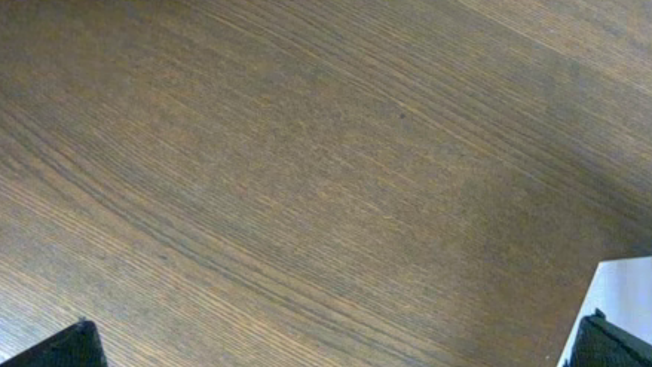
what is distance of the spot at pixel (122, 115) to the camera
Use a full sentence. The spot at pixel (122, 115) is at a depth of 0.348 m.
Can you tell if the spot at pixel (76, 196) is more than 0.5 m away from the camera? No.
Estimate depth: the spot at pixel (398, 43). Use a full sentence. The camera sees the spot at pixel (398, 43) at a depth of 0.366 m.
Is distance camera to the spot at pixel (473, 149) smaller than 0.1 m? No.
